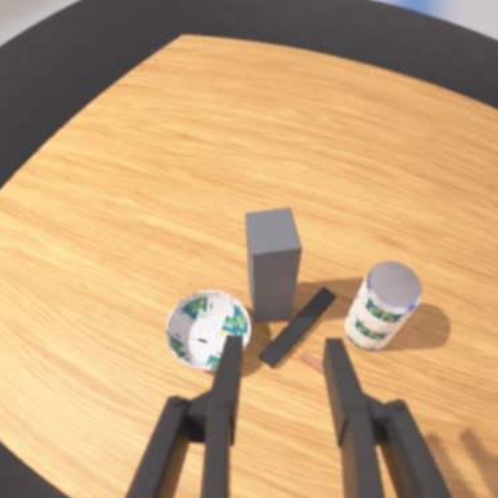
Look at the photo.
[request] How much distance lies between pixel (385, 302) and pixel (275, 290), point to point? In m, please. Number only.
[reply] 0.12
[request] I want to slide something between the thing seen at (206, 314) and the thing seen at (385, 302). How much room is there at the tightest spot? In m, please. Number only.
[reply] 0.12
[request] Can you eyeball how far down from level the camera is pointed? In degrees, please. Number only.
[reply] 54
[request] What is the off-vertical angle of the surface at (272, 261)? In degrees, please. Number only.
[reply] 0
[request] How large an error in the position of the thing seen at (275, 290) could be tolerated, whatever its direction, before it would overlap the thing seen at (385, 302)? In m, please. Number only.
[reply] 0.07
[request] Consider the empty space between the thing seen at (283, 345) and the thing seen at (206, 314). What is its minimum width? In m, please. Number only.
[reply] 0.02
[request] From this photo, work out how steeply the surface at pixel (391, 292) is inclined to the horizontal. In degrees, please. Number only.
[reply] 0
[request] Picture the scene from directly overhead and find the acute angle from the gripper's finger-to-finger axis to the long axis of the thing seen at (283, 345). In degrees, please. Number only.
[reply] 50
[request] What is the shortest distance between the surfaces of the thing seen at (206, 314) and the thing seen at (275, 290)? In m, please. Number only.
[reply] 0.01
